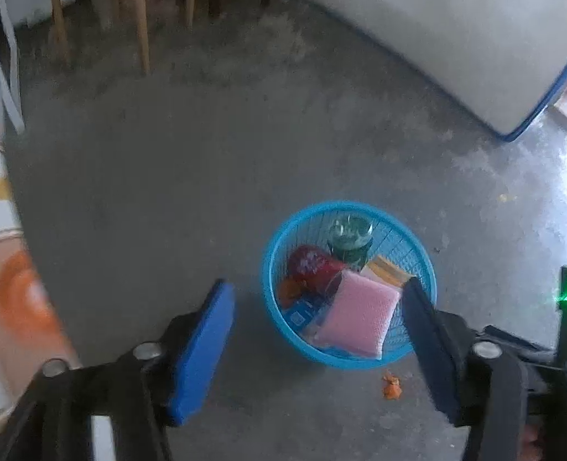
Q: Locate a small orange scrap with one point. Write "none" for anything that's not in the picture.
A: (391, 386)
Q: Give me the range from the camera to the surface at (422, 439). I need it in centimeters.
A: around 54.1 centimetres
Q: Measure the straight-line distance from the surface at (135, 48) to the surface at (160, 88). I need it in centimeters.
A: around 28.0 centimetres
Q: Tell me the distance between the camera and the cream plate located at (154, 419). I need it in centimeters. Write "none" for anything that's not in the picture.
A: none
